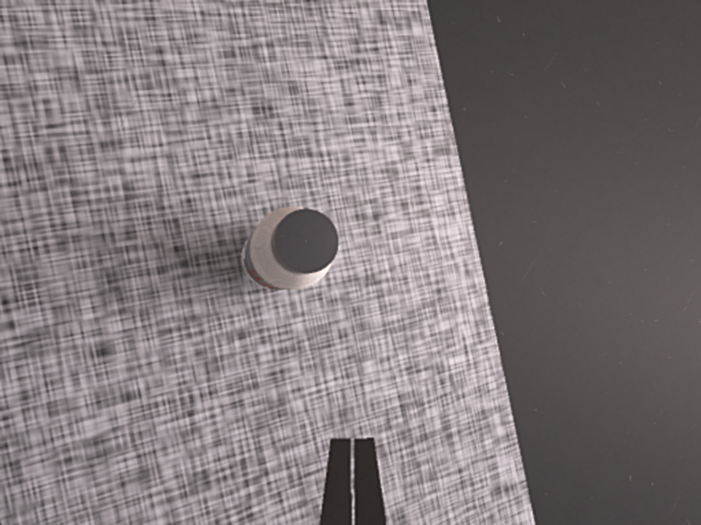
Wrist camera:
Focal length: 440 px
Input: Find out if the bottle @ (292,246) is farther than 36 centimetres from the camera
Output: no
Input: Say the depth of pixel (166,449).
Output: 28.1 centimetres
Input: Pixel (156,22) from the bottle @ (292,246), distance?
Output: 20.8 centimetres
